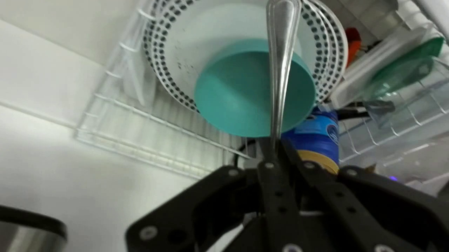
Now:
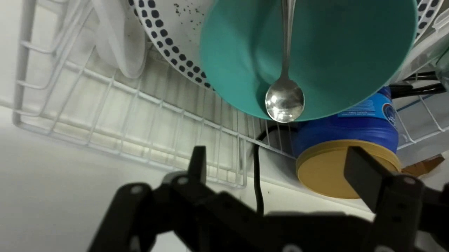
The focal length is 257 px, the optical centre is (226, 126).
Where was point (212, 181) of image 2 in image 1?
hidden
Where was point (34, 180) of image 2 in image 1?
[83, 174]
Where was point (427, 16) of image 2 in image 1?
[338, 70]
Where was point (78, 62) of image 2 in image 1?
[109, 95]
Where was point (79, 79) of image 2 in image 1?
[109, 107]
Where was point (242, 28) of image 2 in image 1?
[219, 77]
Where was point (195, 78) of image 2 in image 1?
[190, 106]
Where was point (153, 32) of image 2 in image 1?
[163, 78]
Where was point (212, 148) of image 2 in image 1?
[201, 155]
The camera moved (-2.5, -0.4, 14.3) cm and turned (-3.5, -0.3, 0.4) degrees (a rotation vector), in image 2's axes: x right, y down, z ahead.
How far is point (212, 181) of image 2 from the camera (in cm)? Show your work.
Match in image 1: hidden, so can't triangulate
Depth by eye ≈ 38.0 cm
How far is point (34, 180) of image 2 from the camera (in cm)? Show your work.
Match in image 1: (83, 174)
Lens distortion: small
Without the rotation = (83, 174) rotated by (3.5, 0.3, -0.4) degrees = (86, 159)
Shift in x = 86 − 34 = 52 px
Pixels from centre = 86 − 226 = -140 px
Depth = (focal length × move right − pixels from centre × move ahead) ÷ shift = (257 × (-2.5) − (-140) × 14.3) ÷ 52 = (-642.5 − (-2002)) ÷ 52 = 1359.5 ÷ 52 = 26.1 cm
